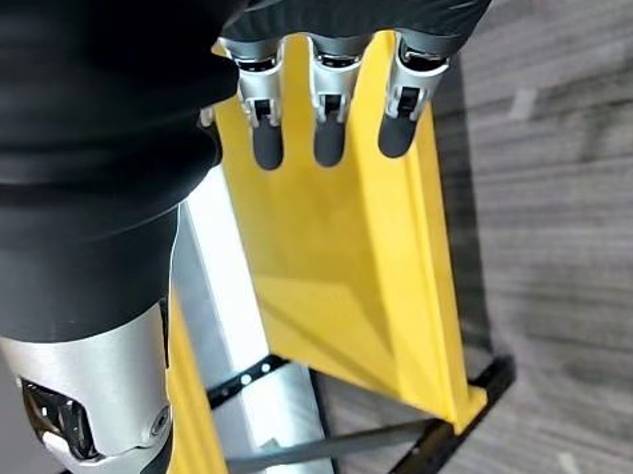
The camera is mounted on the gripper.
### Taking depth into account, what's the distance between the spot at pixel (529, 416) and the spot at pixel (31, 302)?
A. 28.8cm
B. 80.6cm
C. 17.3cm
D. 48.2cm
B

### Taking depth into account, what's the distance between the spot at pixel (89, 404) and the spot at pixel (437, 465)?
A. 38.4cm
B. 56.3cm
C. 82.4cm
B

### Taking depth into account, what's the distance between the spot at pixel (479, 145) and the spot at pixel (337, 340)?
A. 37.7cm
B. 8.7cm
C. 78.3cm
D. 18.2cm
A

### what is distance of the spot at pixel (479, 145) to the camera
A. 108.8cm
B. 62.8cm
B

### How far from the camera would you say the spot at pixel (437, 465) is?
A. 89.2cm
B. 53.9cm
B

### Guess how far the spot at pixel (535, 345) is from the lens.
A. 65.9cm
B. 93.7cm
A

